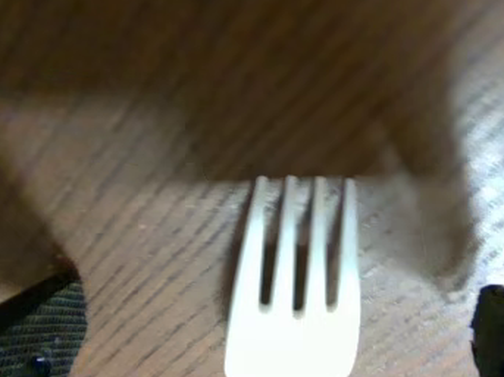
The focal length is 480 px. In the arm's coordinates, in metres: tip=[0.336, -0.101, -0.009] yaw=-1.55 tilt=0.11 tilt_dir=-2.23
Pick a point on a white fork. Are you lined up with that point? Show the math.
White fork: pixel (290, 345)
Where the gripper would land: (273, 317)
Offset right in the picture ≈ 0.003 m
Offset up in the picture ≈ -0.003 m
Picture right, in the arm's axes = (cos(yaw), sin(yaw)) = (cos(-1.55), sin(-1.55)) = (0.021, -1.000)
Picture up, in the arm's axes = (-sin(yaw), cos(yaw)) = (1.000, 0.021)
Move = offset right × picture right + offset up × picture up = 0.003 × (0.021, -1.000) + (-0.003) × (1.000, 0.021) = (-0.003, -0.003) m
Target = tip + move = (0.336, -0.101) + (-0.003, -0.003) = (0.333, -0.104) m
Distance to move = √((-0.003)² + (-0.003)²) = 0.004 m
Lined up (within 0.02 m)? 0.004 < 0.02, so yes
